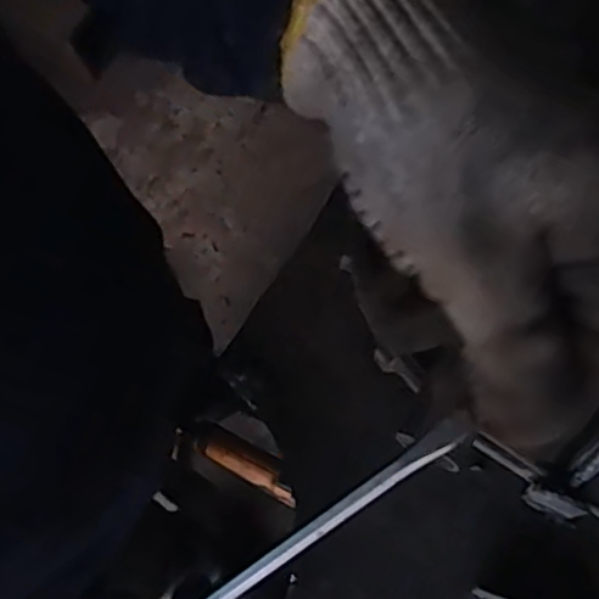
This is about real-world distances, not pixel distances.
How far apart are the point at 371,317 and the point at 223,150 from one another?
1.084m

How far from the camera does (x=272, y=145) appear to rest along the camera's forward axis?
143.4 centimetres

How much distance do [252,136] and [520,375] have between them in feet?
4.192

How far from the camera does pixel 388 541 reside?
1.184ft

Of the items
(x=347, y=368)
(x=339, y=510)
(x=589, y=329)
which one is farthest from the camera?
(x=347, y=368)

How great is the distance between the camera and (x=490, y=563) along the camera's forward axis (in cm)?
35.8

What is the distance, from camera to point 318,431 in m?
0.388

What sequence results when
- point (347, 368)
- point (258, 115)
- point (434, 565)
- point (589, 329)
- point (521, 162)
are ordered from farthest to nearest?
point (258, 115) > point (347, 368) > point (434, 565) > point (589, 329) > point (521, 162)

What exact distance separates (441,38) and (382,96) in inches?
0.82

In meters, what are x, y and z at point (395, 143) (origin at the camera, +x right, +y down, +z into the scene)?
(0.025, -0.040, 0.201)

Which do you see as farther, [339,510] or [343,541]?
[343,541]

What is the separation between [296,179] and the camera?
1.406 m

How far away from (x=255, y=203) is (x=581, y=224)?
1223 mm

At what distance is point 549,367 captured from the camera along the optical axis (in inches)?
8.25

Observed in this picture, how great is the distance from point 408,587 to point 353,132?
0.770ft

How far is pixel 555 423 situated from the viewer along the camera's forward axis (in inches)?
8.31

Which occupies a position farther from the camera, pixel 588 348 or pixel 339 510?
pixel 339 510

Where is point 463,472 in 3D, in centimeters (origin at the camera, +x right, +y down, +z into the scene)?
(8.2, 8.6, 37.3)

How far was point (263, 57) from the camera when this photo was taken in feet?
0.779

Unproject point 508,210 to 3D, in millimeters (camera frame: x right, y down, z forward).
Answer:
(53, -23, 195)

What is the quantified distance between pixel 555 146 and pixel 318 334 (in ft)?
0.720

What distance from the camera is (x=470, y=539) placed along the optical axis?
36.3 cm

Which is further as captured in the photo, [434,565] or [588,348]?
[434,565]
